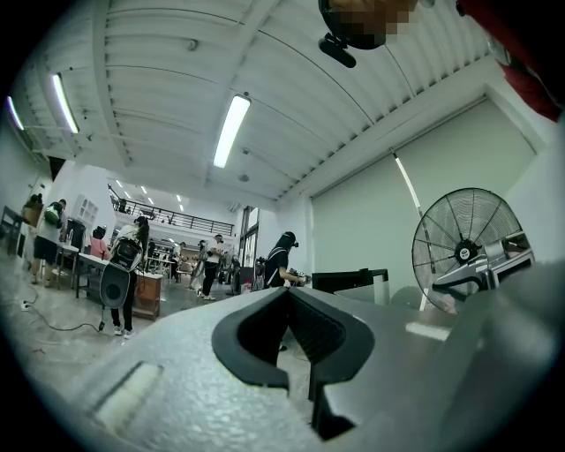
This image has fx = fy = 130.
### Need depth of pixel (282, 127) from the camera. In feet, please. Round it. Reply in plain English.
Looks like 5ft.

### Pixel (352, 141): more than 4.4ft from the lens or not? Reply YES or NO.
YES

### Estimate the camera's range to pixel (216, 174). In feet, please. Round it. Reply in plain English.
Depth: 8ft.

